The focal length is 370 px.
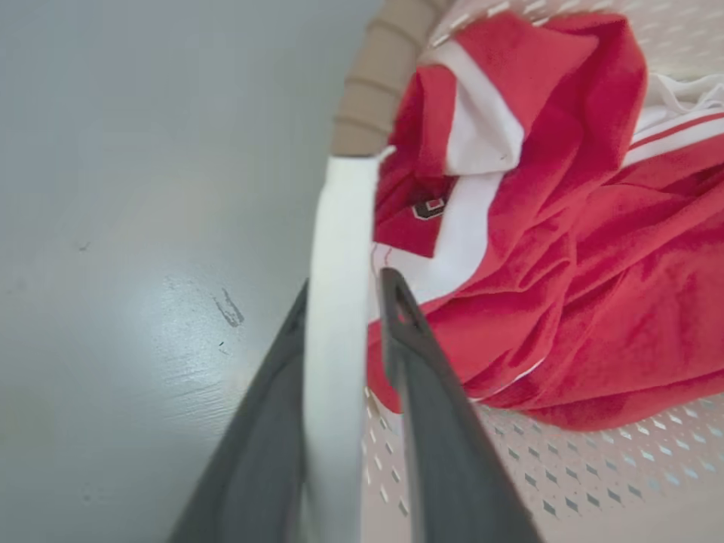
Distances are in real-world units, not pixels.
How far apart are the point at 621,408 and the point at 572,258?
0.09 m

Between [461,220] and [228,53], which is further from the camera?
[228,53]

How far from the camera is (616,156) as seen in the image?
0.422 ft

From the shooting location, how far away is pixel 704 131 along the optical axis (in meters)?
0.17

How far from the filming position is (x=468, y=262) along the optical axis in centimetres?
11.8

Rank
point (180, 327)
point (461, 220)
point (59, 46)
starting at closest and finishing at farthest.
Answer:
point (461, 220) → point (59, 46) → point (180, 327)

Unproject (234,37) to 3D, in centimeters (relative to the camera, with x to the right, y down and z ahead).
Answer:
(-6.0, -11.2, 16.6)

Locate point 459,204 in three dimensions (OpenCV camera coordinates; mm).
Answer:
(31, -22, 121)

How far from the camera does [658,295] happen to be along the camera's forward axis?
18.2cm

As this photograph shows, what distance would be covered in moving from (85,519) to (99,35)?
291 millimetres

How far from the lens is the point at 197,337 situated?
8.45 inches

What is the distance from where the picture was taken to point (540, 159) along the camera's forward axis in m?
0.13

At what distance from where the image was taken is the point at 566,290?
17.0 centimetres

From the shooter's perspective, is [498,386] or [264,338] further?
[264,338]

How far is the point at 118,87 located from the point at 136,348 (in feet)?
0.46

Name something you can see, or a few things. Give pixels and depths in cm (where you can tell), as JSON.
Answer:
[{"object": "laundry basket", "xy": [616, 482]}, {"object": "clothing", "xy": [616, 264], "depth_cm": 16.9}]

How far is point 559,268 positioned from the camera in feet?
0.50

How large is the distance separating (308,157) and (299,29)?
0.06 m
